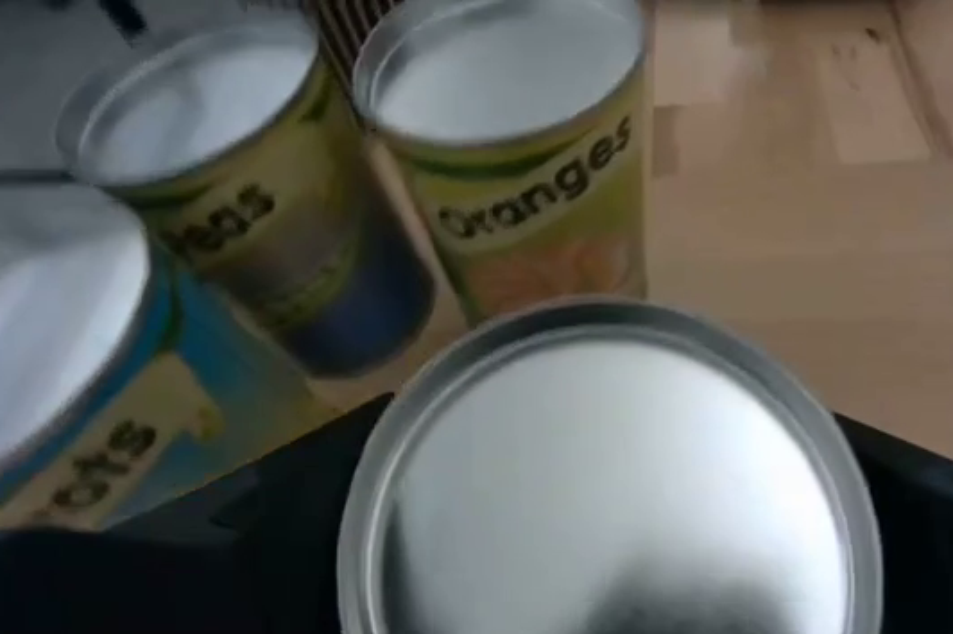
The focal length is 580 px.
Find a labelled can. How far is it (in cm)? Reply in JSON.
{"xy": [208, 131], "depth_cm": 13.0}
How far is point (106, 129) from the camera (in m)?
0.136
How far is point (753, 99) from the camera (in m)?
0.315
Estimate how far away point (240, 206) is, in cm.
13.6
